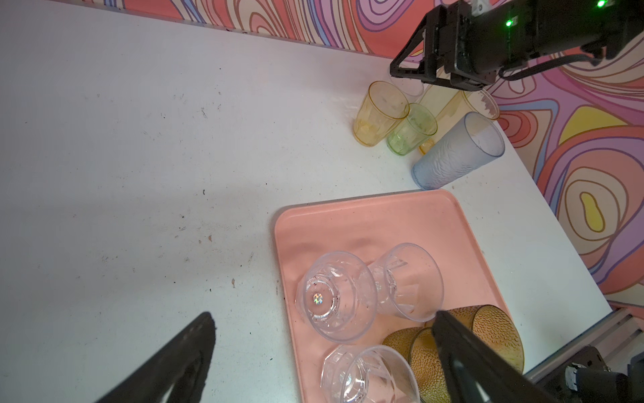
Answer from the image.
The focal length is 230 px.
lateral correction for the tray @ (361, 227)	Right.
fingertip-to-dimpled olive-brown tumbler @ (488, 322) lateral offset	19.6 cm right.
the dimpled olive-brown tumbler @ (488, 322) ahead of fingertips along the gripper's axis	11.4 cm.
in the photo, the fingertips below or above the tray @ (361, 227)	Below.
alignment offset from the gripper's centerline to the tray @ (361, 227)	6.3 cm right; 12.3 cm down.
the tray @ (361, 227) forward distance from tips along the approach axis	25.3 cm.
